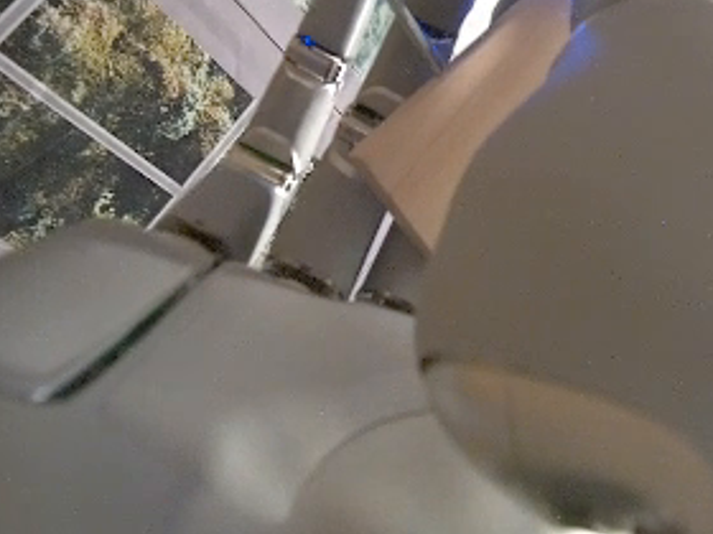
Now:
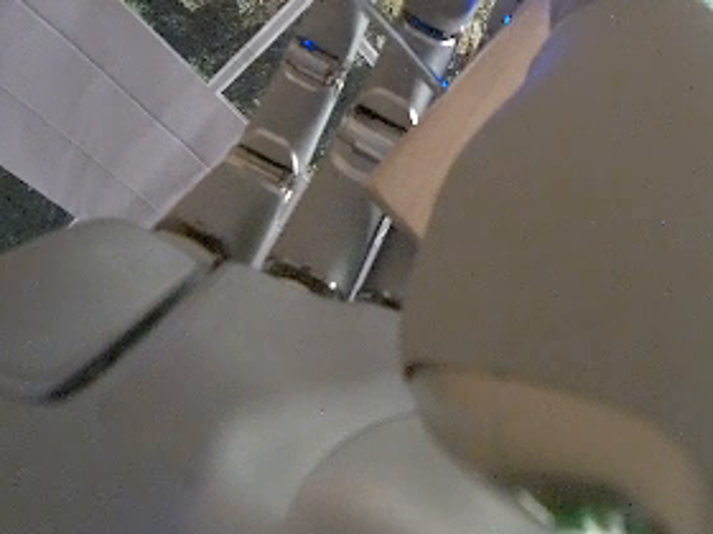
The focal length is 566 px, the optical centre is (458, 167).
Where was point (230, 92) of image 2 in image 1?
out of view
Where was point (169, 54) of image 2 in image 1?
out of view
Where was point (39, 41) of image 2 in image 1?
out of view
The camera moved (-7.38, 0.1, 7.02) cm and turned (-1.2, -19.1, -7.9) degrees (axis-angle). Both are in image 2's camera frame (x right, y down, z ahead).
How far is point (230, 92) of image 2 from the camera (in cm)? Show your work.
Same point in image 1: out of view, so can't triangulate
Depth ≈ 48.6 cm
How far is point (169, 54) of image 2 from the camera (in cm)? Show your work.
Same point in image 1: out of view, so can't triangulate
Depth ≈ 46.2 cm
